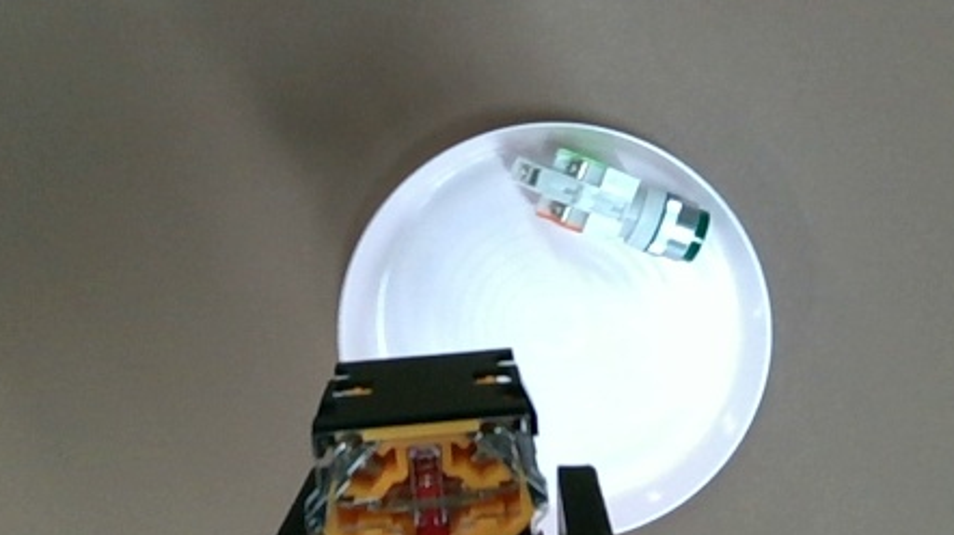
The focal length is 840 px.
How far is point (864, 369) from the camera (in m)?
0.371
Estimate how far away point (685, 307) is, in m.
0.367
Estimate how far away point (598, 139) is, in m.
0.346
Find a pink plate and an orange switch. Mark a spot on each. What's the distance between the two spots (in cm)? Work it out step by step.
Pink plate: pixel (676, 395), depth ≈ 36.9 cm
Orange switch: pixel (428, 492), depth ≈ 12.7 cm
Offset across the image ≈ 9.6 cm
Depth offset = 36.9 - 12.7 = 24.2 cm
Straight-line distance = √(offset across the image² + depth offset²) = √(9.6² + 24.2²) = 26.0 cm
